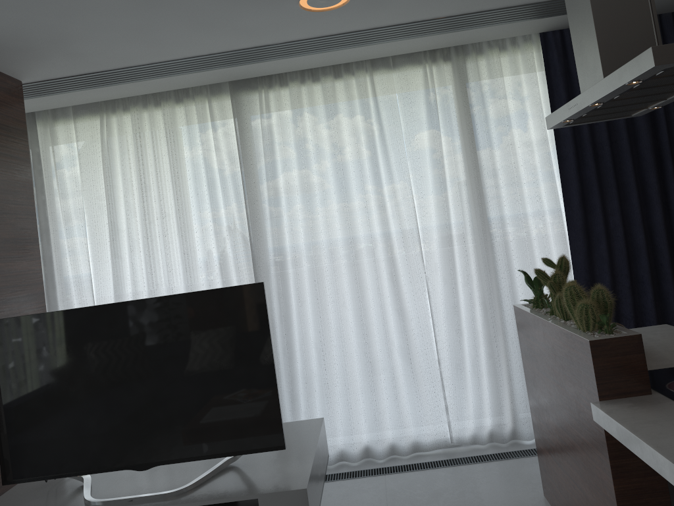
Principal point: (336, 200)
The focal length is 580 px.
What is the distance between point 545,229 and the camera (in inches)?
146

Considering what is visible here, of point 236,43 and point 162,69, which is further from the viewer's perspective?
point 162,69

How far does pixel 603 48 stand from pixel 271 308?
250 centimetres

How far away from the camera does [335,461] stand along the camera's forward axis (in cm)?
371

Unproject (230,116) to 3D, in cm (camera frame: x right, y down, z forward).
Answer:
(-72, -57, 392)

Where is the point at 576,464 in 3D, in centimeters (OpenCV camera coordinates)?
(95, 105, 231)

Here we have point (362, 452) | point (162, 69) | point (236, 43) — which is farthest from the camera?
point (362, 452)

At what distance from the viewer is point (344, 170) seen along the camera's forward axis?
3.79m

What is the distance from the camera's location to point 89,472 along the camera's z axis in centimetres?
246

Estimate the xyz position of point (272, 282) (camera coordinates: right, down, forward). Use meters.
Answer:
(-0.43, 0.54, 3.85)

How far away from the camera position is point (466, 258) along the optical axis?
3.74 m

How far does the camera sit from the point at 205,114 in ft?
12.8

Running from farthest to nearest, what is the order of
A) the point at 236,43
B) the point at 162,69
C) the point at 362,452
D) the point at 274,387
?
1. the point at 362,452
2. the point at 162,69
3. the point at 236,43
4. the point at 274,387

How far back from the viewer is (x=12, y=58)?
9.60ft

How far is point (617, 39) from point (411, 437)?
8.69 feet

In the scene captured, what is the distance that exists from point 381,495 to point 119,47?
2.77 meters

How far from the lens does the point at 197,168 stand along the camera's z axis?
3904 millimetres

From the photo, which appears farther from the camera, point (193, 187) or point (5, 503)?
point (193, 187)

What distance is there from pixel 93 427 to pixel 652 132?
3.53 m

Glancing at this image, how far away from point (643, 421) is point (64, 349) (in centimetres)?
223

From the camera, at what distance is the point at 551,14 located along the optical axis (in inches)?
134

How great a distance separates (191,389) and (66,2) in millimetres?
1696
